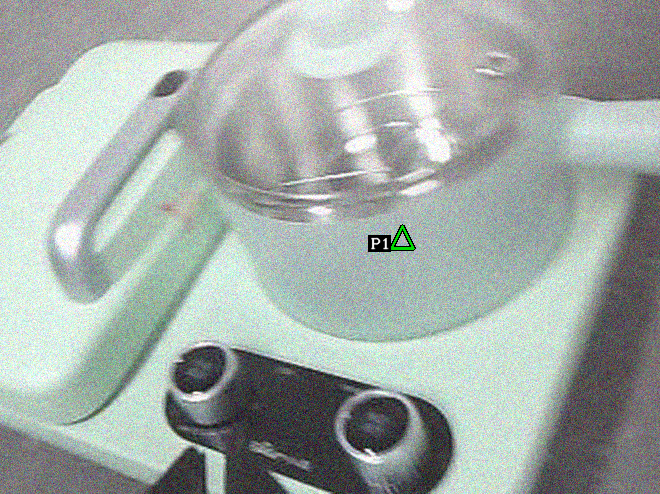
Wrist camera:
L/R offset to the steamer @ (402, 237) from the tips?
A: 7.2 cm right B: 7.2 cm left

A

